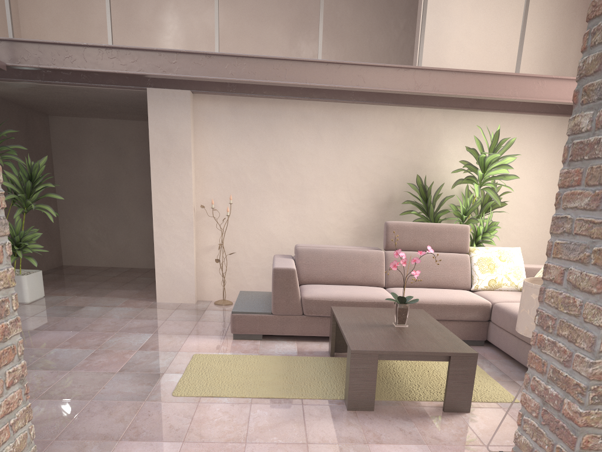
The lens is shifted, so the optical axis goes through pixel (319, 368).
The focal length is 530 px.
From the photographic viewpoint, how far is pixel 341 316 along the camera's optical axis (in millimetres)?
3642

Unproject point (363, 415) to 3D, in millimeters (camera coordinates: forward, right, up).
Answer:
(2905, 243, -254)

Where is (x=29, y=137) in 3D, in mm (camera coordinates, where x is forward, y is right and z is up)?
(6741, -3668, 2920)

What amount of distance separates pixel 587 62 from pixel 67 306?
4.83m

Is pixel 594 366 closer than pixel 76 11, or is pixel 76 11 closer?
pixel 594 366

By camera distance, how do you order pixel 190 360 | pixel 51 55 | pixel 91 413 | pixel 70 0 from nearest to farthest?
pixel 91 413, pixel 190 360, pixel 51 55, pixel 70 0

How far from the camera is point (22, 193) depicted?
506 cm

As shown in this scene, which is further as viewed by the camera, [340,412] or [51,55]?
[51,55]

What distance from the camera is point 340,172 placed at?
5496 mm

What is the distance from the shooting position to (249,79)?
455cm

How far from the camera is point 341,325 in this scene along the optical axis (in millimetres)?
3384

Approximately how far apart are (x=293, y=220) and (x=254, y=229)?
1.38 ft

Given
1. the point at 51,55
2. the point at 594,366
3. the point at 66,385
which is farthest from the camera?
the point at 51,55

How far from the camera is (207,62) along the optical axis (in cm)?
449

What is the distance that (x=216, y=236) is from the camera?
560 centimetres

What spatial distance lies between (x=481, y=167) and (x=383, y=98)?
1.24 m

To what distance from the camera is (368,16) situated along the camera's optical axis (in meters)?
6.67

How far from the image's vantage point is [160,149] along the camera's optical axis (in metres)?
5.14

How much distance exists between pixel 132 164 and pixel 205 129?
2.77 metres

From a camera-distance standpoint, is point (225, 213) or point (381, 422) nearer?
point (381, 422)

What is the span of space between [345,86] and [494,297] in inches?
87.3

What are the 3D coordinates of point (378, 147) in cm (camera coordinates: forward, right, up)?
(545, 61, 226)

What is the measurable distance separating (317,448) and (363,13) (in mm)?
6382
